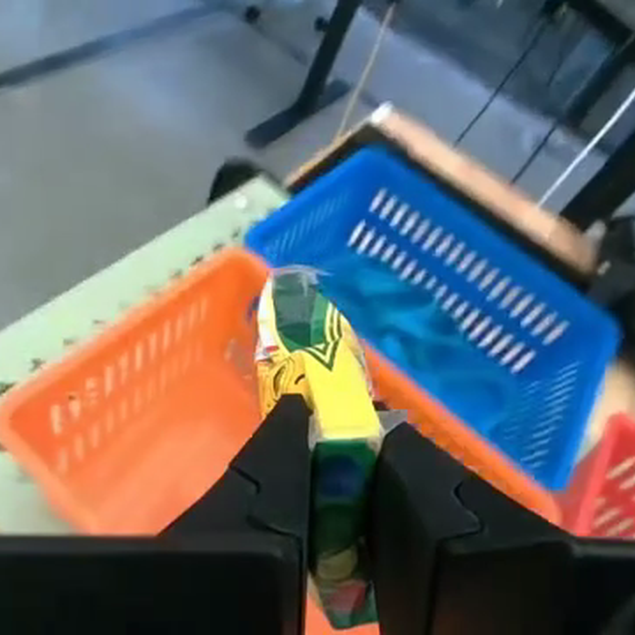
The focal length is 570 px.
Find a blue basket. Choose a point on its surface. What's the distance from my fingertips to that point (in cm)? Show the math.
Where the fingertips would meet: pixel (324, 424), depth: about 11.0 cm
Blue basket: pixel (374, 214), depth: about 31.0 cm
Forward = object depth - fingertip depth = 31.0 - 11.0 = 20.0 cm
Right of the fingertips: about 4.6 cm
Down from the fingertips: about -7.9 cm
Distance = sqrt(forward^2 + right^2 + down^2) = sqrt(20.0^2 + 4.6^2 + (-7.9)^2) = 22.0 cm
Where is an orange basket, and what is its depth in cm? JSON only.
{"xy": [127, 425], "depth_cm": 22.0}
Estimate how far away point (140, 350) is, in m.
0.20
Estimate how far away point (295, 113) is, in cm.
223.2
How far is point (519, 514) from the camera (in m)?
0.06
